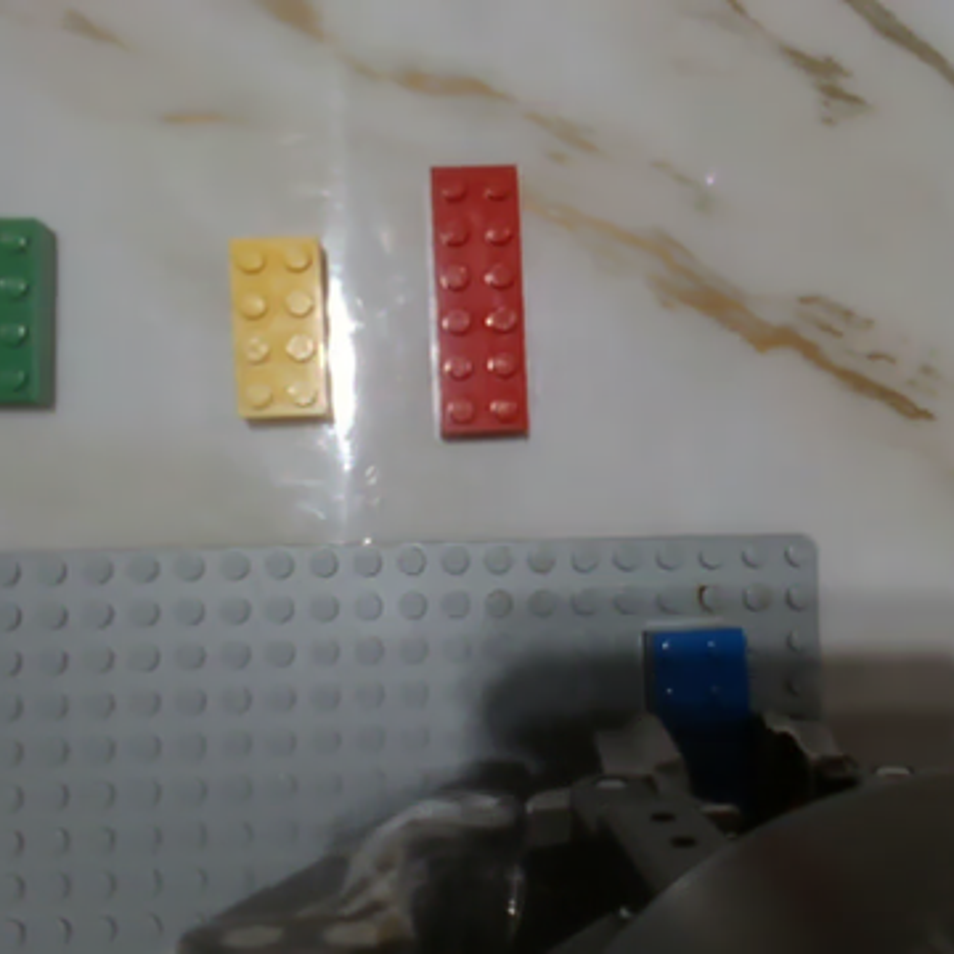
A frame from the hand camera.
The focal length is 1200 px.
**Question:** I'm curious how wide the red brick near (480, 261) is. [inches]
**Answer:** about 0.6in

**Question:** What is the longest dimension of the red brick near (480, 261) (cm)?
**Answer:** about 4.8cm

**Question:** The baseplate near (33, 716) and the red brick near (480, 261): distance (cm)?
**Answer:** about 11.4cm

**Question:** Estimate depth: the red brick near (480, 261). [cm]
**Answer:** about 21.9cm

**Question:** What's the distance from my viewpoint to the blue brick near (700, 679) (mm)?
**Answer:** about 196mm

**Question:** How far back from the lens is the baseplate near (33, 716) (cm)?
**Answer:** about 21.4cm

